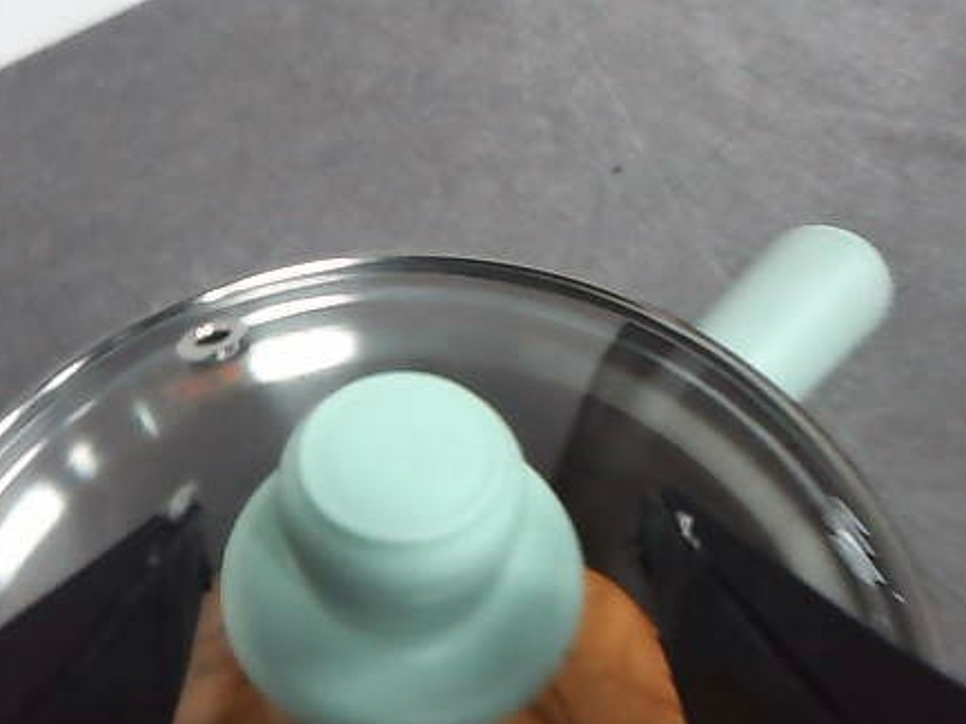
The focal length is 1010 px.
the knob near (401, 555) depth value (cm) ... 11.6
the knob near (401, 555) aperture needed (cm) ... 4.4
